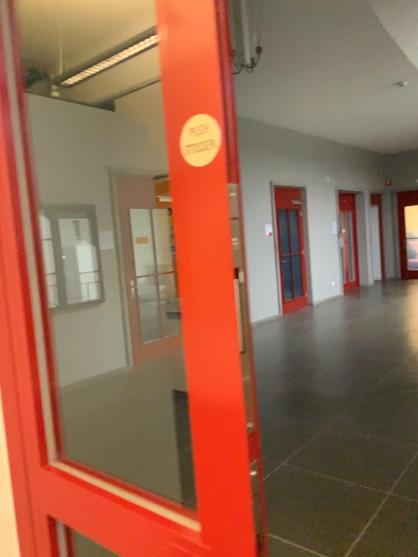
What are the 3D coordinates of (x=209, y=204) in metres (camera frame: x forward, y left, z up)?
(0.55, 0.00, 0.08)

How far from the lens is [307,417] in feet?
12.2

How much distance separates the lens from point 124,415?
1.40 m

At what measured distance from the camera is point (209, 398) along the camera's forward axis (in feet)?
1.90

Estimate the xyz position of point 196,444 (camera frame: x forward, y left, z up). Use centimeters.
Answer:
(60, 2, -22)

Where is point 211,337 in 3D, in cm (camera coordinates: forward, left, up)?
(57, 0, -8)

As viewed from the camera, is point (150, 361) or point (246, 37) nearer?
point (150, 361)

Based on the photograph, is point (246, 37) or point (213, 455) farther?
point (246, 37)

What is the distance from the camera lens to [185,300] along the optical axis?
598mm

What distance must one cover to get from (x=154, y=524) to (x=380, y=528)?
209 cm

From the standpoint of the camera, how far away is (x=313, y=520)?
2395 millimetres

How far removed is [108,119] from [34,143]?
285mm

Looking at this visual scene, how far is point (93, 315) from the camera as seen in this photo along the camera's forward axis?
52.0 inches

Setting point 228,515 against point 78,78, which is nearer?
point 228,515

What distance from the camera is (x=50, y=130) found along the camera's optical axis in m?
1.21

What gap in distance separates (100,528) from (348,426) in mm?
3080

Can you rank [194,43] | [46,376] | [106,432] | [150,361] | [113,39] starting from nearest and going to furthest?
1. [194,43]
2. [46,376]
3. [106,432]
4. [150,361]
5. [113,39]

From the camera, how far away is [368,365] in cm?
499

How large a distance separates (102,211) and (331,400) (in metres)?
3.30

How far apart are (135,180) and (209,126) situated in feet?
3.14

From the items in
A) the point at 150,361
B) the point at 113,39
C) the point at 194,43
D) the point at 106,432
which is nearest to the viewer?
the point at 194,43

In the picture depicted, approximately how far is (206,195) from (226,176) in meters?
0.03

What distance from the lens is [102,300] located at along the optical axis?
1350 millimetres
